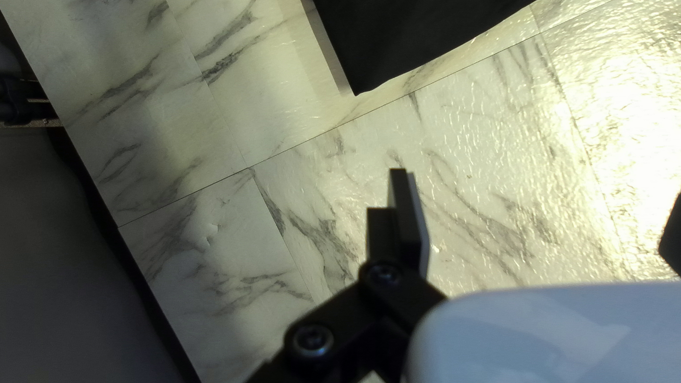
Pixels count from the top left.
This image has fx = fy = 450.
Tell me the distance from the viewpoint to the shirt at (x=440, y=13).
About 39.7 centimeters
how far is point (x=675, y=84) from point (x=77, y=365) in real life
About 59.5 centimeters
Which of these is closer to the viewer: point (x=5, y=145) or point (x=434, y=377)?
Point (x=434, y=377)
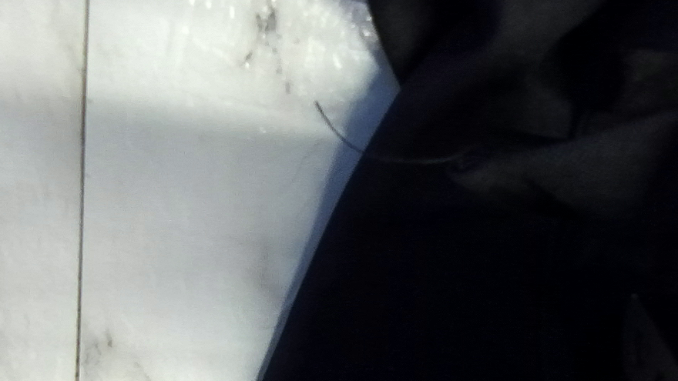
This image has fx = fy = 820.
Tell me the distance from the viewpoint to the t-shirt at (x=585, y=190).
About 19.8 centimeters
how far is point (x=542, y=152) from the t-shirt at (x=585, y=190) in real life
About 1.6 centimeters
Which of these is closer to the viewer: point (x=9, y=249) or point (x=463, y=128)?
Point (x=463, y=128)
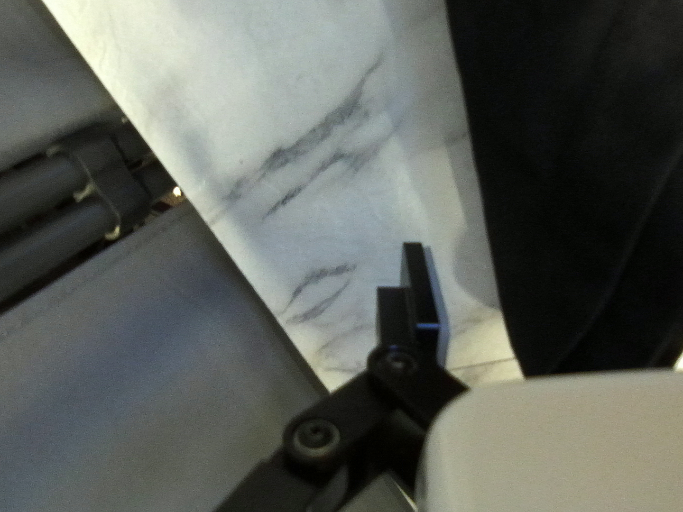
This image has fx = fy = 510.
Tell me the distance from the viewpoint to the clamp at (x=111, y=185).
About 24.8 centimeters
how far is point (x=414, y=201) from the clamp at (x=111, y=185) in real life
About 14.3 centimeters
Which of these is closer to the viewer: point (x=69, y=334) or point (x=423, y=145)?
Point (x=423, y=145)
